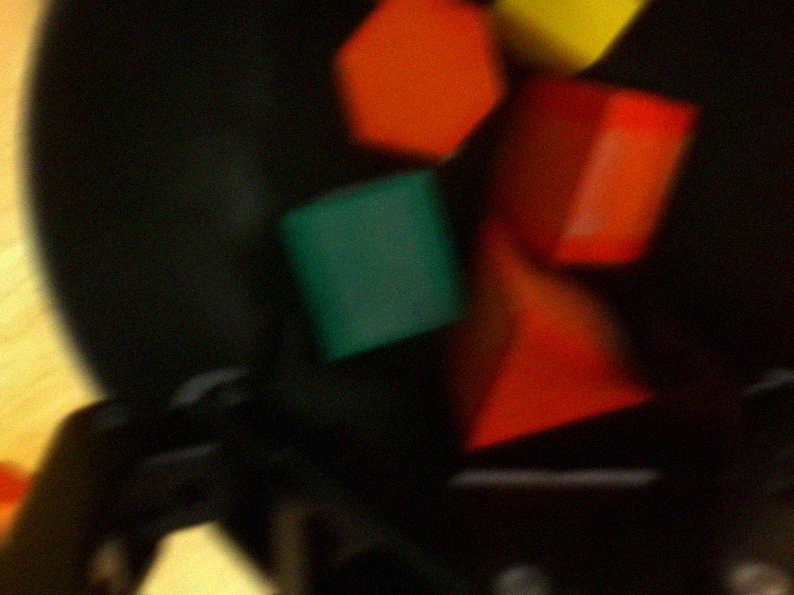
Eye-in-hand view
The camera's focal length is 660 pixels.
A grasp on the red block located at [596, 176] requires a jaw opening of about 0.044m.
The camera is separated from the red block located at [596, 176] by 0.146m.
